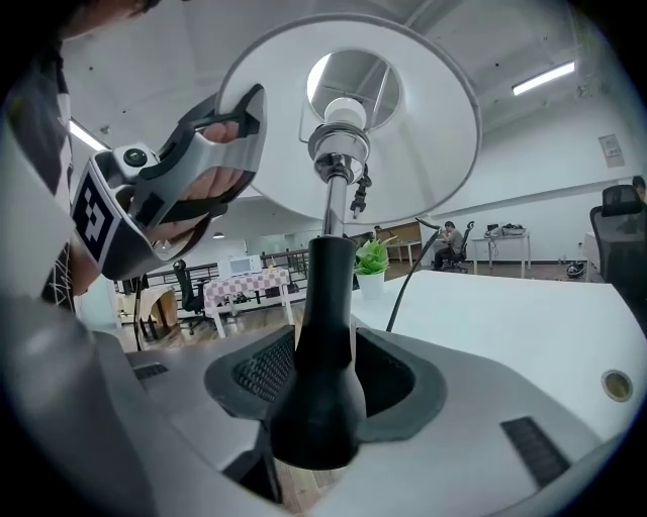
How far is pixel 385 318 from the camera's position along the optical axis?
0.412 meters

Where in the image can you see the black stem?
(324, 323)

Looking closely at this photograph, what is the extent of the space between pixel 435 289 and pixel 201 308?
2794mm

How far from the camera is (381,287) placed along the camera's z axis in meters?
0.551

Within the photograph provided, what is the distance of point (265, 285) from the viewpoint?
1.766 m

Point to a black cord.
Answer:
[404, 279]

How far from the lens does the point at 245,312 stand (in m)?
2.572

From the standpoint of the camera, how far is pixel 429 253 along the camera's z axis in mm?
4054

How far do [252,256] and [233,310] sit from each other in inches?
46.28

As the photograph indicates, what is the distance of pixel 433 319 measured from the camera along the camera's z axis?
352mm

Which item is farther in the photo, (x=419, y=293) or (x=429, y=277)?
(x=429, y=277)

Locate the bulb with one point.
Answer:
(344, 111)

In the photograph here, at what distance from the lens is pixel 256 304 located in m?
2.768

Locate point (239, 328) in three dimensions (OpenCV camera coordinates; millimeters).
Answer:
(-1257, 1100, 1938)

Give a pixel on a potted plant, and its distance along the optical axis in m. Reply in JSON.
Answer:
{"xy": [372, 257], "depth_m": 0.549}

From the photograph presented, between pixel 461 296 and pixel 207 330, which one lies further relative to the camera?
pixel 207 330

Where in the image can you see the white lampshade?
[430, 120]

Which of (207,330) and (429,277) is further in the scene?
(207,330)

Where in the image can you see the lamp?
[330,207]

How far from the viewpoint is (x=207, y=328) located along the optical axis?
193.3 centimetres

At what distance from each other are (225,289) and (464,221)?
5.228m

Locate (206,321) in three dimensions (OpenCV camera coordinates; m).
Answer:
(-2.105, 1.213, 2.195)

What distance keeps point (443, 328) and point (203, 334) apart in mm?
2710
